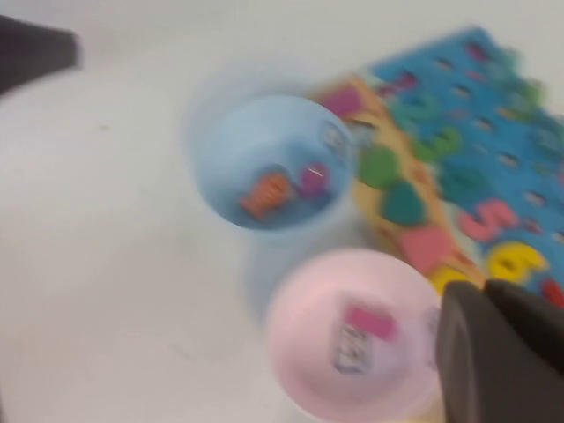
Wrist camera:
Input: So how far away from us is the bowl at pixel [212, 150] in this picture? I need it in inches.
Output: Around 17in.
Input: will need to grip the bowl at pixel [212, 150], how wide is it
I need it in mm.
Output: Around 126mm.
